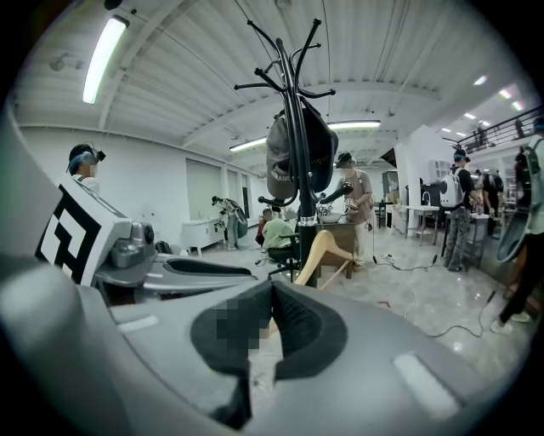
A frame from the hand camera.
| more remote of point (182, 218) and point (346, 126) | point (182, 218) |
| more remote of point (219, 279) and point (372, 176) | point (372, 176) |
| more remote of point (387, 214) and point (338, 229) | point (387, 214) |
| point (348, 111) camera distance (m) | 2.04 |
| estimated 3D distance, point (219, 279) to point (338, 229) (m) | 1.56 |
| true distance point (372, 176) to point (348, 111) (m) | 3.33 |
| Distance (point (387, 214), point (346, 126)) (m) | 2.67 |
